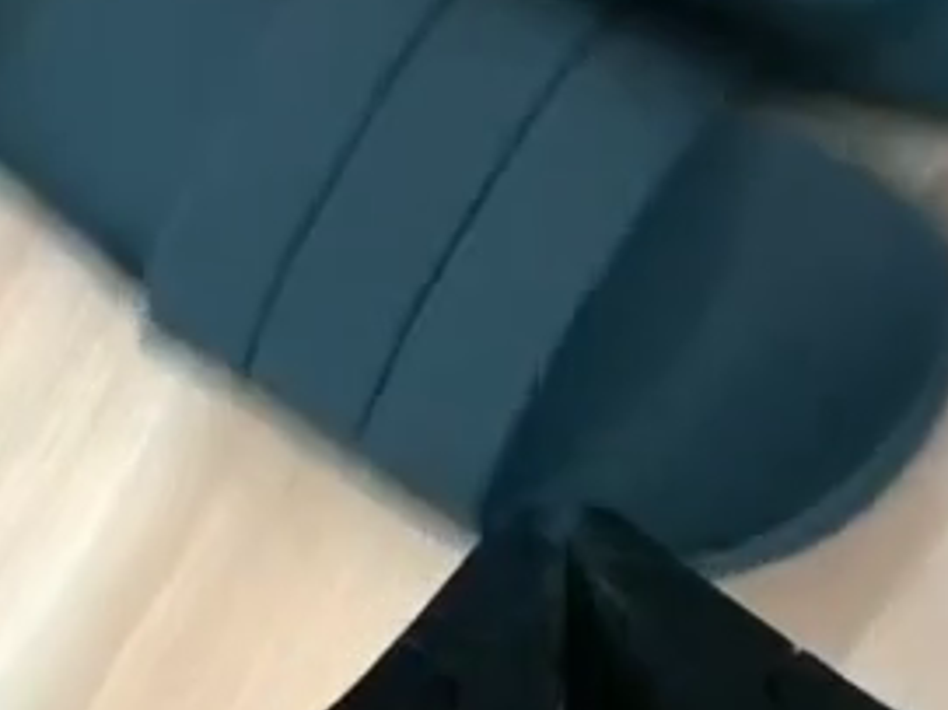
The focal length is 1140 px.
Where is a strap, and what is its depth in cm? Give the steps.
Pixel: (631, 106)
Opposite edges: (403, 481), (668, 48)
Apparent size = sqrt((668 - 403)**2 + (481 - 48)**2) = 508 px
Real size ~ 8.6 cm
Distance from the camera = focal length * real size / apparent size = 1140 * 8.6 / 508 = 19.3 cm
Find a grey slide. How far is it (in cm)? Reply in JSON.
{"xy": [439, 197], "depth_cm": 19.1}
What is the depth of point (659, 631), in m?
0.077
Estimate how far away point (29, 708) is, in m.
0.253
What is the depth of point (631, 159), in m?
0.185
